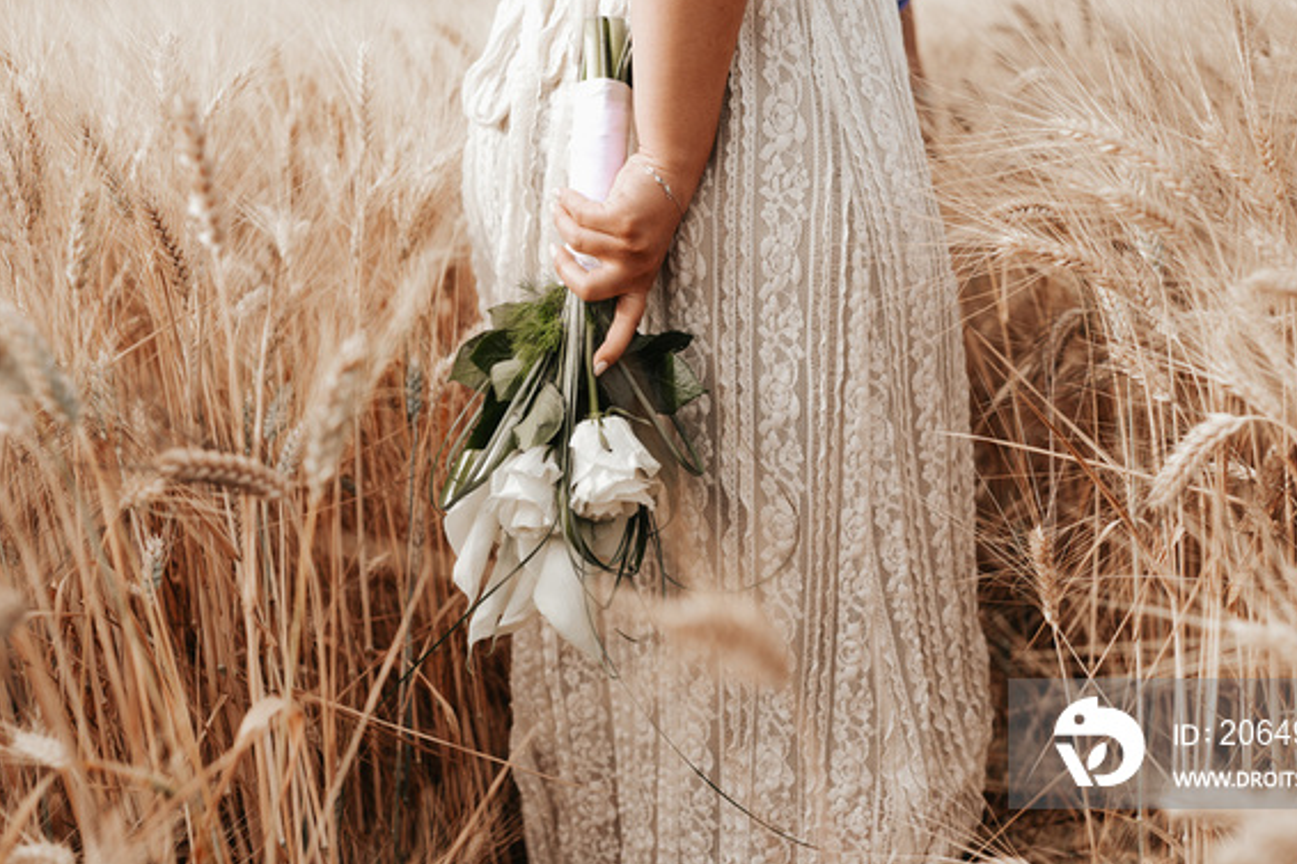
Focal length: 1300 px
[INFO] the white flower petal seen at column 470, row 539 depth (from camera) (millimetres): 983
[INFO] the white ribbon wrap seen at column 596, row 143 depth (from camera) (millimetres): 990
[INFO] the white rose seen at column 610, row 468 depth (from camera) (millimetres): 909
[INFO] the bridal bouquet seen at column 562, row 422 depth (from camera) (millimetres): 966
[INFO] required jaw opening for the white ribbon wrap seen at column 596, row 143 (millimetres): 46
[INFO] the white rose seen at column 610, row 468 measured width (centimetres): 6.9
